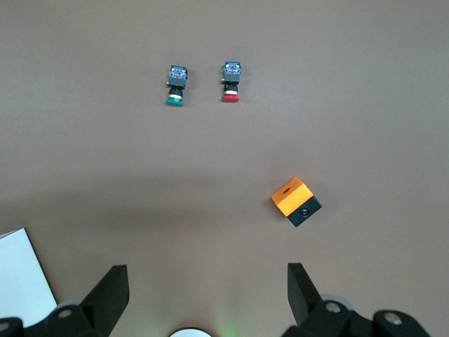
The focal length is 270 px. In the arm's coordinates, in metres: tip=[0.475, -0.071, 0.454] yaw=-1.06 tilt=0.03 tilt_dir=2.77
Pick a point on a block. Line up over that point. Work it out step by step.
Block: pixel (295, 200)
Going straight down, the gripper lands at: (224, 168)
Gap right in the image ≈ 0.146 m
Gap up in the image ≈ -0.059 m
Image right, in the arm's axes = (cos(yaw), sin(yaw)) = (cos(-1.06), sin(-1.06)) = (0.489, -0.872)
Image up, in the arm's axes = (-sin(yaw), cos(yaw)) = (0.872, 0.489)
Move = gap right × image right + gap up × image up = 0.146 × (0.489, -0.872) + (-0.059) × (0.872, 0.489) = (0.020, -0.156) m
Goal = tip + move = (0.475, -0.071) + (0.020, -0.156) = (0.495, -0.227) m
Distance to move = √(0.020² + (-0.156)²) = 0.157 m
Lined up already (within 0.02 m)? 0.157 ≥ 0.02, so no
